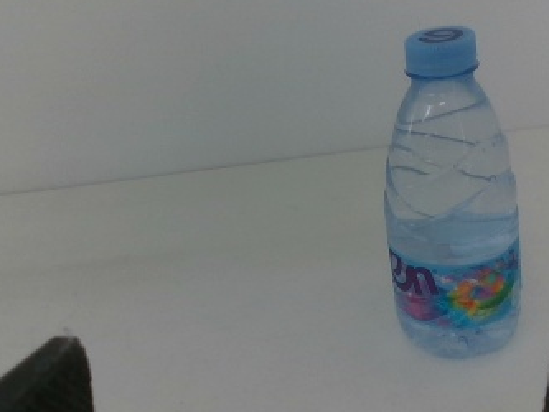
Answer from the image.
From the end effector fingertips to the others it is 22.8 cm.
